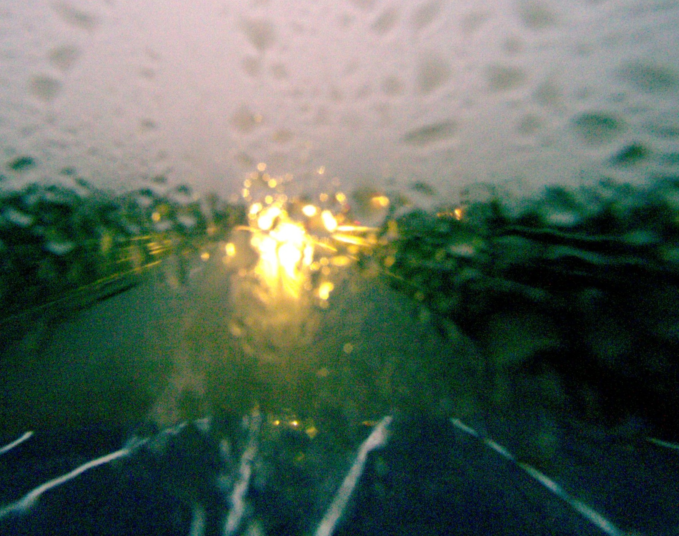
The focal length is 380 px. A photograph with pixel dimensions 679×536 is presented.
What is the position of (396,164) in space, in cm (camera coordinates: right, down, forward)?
(37, -72, 275)

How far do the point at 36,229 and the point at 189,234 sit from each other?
11.9m

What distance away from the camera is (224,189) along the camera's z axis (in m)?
2.99

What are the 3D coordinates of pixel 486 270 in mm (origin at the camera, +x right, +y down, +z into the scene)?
(2444, 1, 7408)

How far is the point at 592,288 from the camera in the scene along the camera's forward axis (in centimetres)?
587

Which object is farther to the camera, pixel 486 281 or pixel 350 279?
pixel 350 279

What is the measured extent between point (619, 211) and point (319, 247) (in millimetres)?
55591

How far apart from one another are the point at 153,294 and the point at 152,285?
1.53m

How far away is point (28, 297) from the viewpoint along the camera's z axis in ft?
26.4

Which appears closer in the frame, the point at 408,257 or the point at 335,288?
the point at 335,288

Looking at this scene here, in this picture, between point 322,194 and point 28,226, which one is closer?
point 322,194

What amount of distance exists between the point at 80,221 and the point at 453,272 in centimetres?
2469

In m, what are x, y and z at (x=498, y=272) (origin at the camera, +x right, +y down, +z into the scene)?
(2.55, 0.03, 7.21)

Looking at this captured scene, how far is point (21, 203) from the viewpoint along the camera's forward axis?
2145 centimetres

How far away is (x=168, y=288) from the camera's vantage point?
9.69 meters

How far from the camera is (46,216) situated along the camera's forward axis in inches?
1027

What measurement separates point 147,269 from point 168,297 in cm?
666

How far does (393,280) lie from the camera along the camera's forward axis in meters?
10.3

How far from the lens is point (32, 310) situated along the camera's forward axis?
690 cm

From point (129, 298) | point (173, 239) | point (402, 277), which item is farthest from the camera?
point (173, 239)

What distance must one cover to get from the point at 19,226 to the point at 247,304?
23.4 m

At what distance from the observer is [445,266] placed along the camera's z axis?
9.02m

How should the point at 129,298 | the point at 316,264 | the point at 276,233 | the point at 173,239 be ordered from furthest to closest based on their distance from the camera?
1. the point at 276,233
2. the point at 173,239
3. the point at 316,264
4. the point at 129,298
